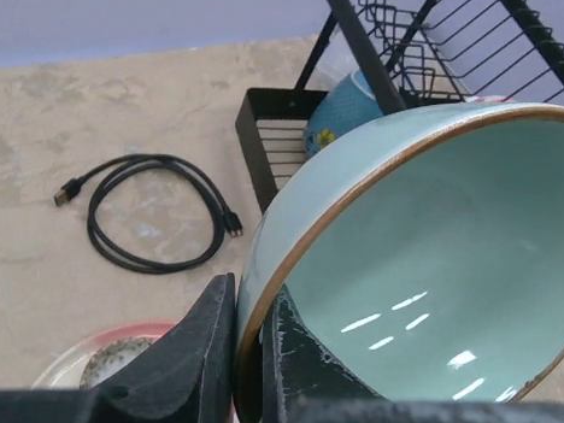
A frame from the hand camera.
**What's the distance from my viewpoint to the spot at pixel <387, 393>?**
It's 17.4 cm away.

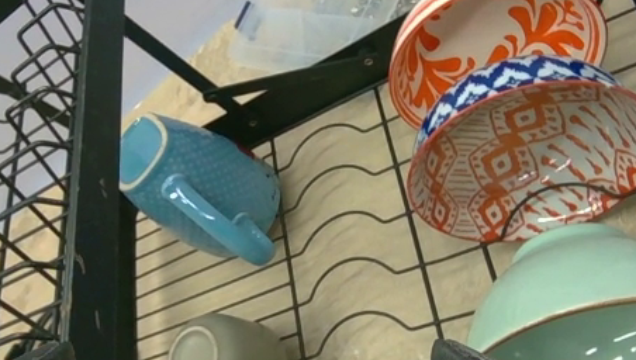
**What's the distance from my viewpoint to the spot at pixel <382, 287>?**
It's 37.4 cm away.

